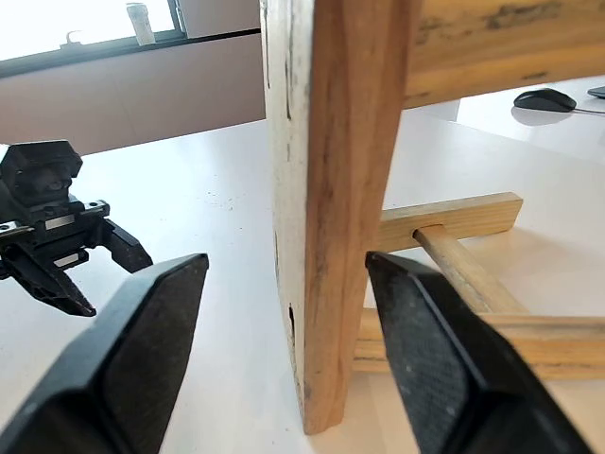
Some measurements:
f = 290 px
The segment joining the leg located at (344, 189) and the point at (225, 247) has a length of 10.6 in.
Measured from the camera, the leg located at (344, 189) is 3.0 in away.
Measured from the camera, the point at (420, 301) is 2.7 in away.
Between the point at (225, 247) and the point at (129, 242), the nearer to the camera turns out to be the point at (129, 242).
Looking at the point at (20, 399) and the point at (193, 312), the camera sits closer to the point at (193, 312).
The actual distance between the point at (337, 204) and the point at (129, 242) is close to 8.4 in.
